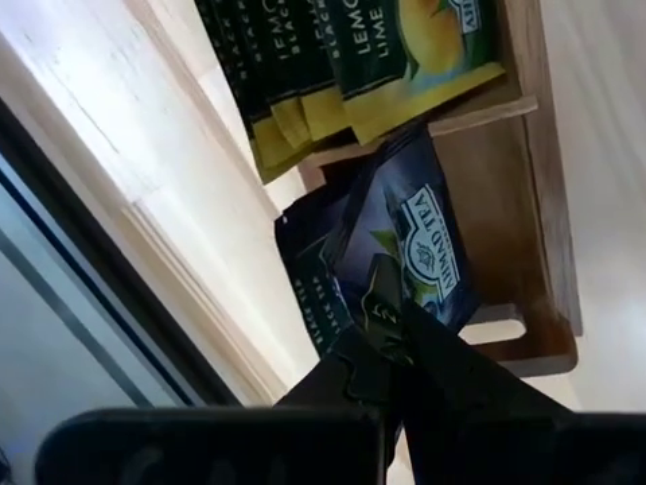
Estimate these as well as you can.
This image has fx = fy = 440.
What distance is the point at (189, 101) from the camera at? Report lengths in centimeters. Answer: Its depth is about 19.9 centimeters.
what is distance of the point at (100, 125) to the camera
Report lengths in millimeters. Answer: Looks like 218 millimeters.
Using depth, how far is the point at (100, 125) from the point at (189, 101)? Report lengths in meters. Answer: ~0.052 meters
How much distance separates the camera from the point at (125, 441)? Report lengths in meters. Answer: Approximately 0.036 meters.
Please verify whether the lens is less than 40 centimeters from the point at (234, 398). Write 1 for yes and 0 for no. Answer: 1
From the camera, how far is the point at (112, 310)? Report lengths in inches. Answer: Roughly 9.7 inches.
